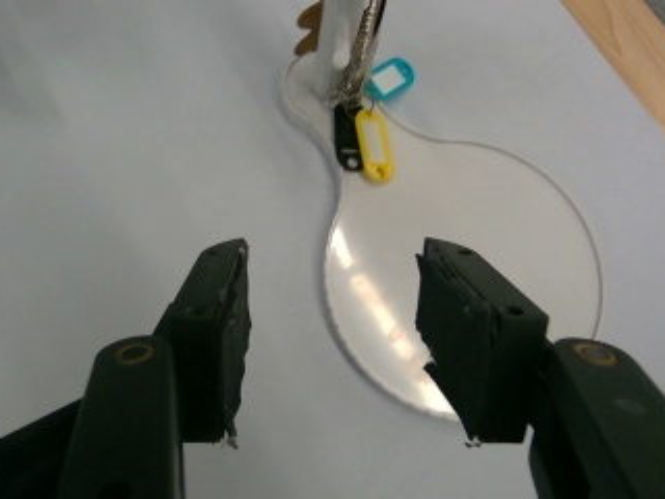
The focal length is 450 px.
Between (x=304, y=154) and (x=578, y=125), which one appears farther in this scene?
(x=578, y=125)

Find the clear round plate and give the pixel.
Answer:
(481,250)

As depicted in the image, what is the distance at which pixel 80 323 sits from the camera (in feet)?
0.835

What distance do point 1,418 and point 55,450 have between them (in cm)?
24.3

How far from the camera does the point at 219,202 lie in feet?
0.916

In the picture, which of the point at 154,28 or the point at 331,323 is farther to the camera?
the point at 154,28

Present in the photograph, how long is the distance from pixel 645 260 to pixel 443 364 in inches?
10.94

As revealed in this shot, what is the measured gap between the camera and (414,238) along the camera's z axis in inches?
10.87

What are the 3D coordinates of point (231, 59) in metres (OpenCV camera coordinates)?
(-0.068, -0.129, 0.300)

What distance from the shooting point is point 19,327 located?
25.0cm

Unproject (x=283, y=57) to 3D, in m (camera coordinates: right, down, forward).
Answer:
(-0.034, -0.131, 0.305)

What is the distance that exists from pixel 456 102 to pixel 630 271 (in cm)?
15.5

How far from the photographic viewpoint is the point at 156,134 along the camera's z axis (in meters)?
0.283

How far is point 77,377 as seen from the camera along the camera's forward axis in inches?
9.79

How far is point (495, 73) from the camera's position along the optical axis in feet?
1.052

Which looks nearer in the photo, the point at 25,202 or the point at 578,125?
the point at 25,202

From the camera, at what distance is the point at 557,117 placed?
1.047 feet

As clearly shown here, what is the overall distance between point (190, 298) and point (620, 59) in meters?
0.408
